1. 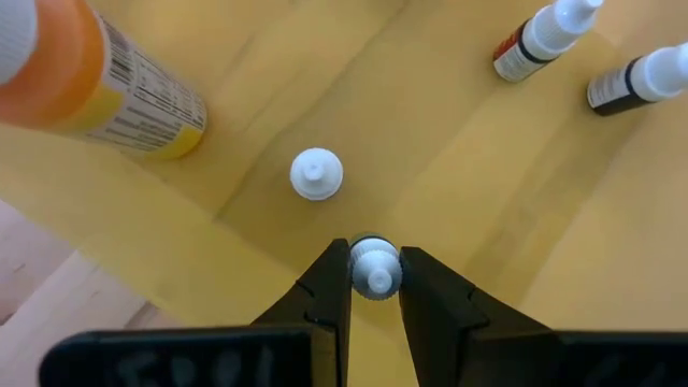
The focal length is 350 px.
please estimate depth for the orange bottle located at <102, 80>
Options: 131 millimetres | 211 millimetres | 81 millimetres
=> 81 millimetres
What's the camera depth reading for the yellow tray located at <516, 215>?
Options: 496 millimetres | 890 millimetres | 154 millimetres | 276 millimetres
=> 154 millimetres
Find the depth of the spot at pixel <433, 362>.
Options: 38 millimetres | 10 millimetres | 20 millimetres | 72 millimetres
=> 72 millimetres
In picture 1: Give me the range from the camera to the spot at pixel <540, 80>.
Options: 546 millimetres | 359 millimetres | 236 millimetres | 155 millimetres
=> 155 millimetres
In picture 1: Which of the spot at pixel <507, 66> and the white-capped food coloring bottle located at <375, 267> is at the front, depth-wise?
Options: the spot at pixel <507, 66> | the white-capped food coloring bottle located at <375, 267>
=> the white-capped food coloring bottle located at <375, 267>
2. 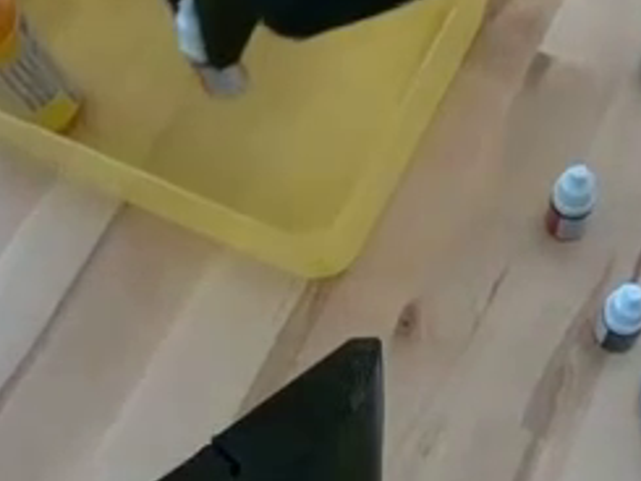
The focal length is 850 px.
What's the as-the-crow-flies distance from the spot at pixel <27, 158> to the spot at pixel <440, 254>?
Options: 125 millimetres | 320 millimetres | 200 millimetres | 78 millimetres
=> 200 millimetres
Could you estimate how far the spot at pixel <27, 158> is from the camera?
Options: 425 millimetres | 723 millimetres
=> 425 millimetres
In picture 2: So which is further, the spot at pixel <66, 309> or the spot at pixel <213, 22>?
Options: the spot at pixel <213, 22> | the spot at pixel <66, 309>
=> the spot at pixel <66, 309>
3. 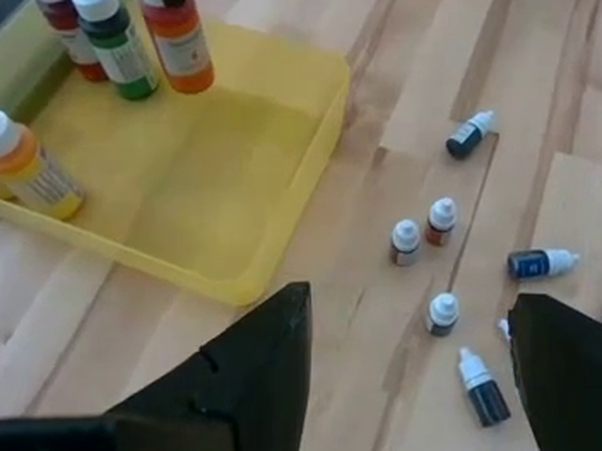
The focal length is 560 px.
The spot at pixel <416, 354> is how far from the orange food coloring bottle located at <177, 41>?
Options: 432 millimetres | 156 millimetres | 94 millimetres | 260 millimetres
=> 260 millimetres
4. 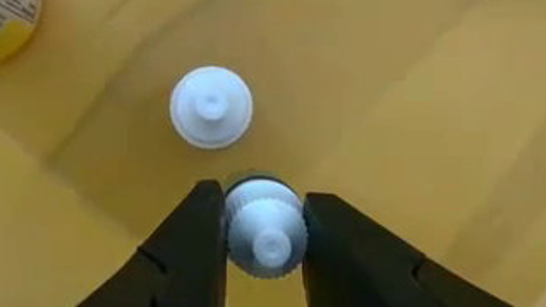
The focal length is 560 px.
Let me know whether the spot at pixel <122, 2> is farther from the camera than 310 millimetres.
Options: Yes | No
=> No
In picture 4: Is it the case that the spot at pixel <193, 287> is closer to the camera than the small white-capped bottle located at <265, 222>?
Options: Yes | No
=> Yes
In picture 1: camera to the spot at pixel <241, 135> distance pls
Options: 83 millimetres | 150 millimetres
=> 150 millimetres
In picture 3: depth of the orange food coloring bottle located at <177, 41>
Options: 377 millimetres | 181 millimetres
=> 377 millimetres
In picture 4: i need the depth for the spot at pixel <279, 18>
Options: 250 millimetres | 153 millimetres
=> 153 millimetres
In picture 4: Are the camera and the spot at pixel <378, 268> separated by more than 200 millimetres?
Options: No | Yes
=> No
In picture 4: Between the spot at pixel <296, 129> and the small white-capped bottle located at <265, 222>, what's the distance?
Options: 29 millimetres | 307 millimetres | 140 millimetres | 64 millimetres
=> 64 millimetres
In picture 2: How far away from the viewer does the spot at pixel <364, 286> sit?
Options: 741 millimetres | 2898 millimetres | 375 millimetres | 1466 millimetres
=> 375 millimetres
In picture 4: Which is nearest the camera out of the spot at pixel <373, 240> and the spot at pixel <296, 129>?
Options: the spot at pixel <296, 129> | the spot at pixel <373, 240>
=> the spot at pixel <373, 240>
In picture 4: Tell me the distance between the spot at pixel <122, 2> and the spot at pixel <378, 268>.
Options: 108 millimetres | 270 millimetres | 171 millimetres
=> 108 millimetres
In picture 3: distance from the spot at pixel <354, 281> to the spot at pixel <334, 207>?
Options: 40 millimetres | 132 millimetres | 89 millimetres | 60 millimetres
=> 60 millimetres
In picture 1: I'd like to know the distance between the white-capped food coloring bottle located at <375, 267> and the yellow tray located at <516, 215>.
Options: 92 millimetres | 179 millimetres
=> 92 millimetres
